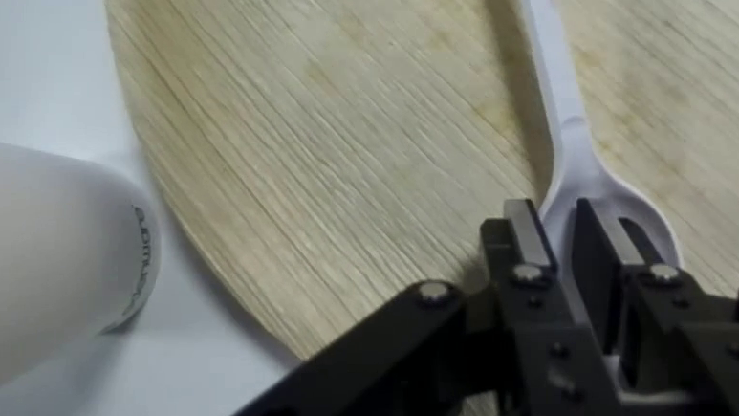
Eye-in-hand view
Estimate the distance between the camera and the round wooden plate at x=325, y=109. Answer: 0.196 meters.
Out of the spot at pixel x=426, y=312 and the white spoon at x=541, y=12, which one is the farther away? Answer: The white spoon at x=541, y=12.
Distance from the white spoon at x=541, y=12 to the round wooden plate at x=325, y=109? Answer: 0.064 meters.
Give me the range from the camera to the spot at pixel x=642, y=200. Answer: 0.169 meters.
